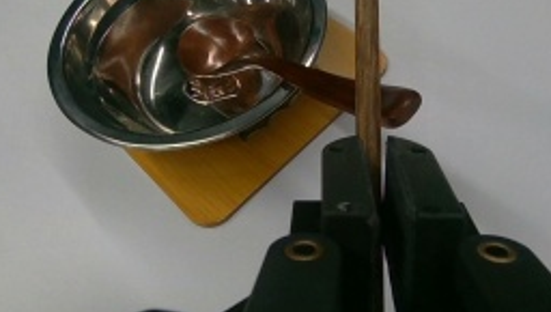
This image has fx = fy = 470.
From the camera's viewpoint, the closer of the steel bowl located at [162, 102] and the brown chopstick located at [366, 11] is the brown chopstick.
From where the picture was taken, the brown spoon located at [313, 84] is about 18.7cm away.
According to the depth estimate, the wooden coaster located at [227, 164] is 24.6cm from the camera.
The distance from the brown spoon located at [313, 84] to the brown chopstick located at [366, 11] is 7.2cm.
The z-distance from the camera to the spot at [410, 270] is 7.5cm.
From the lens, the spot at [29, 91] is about 29.8cm away.
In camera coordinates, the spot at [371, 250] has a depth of 7.7cm.
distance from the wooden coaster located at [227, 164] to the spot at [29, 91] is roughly 14.0cm
